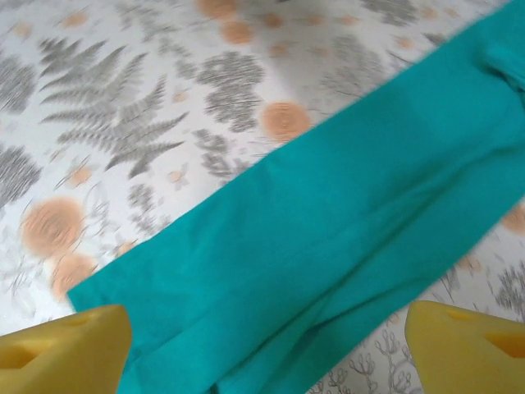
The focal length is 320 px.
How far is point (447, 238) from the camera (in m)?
0.248
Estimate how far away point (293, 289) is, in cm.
21.6
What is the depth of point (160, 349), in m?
0.190
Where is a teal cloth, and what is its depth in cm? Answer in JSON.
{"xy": [256, 291], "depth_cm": 21.5}
